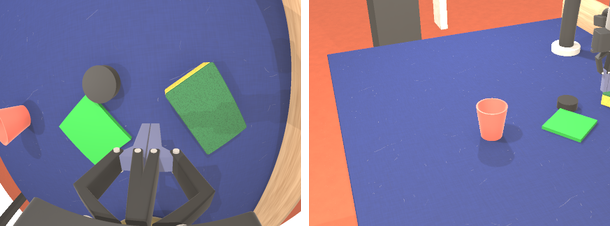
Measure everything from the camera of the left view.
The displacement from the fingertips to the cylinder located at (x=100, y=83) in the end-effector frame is 0.067 m to the left, 0.042 m up and 0.039 m forward.
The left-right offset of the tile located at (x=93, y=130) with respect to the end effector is 0.094 m to the left.
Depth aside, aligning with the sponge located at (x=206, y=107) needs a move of 0.066 m to the right and 0.016 m up.
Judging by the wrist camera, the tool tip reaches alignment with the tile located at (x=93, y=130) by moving down.
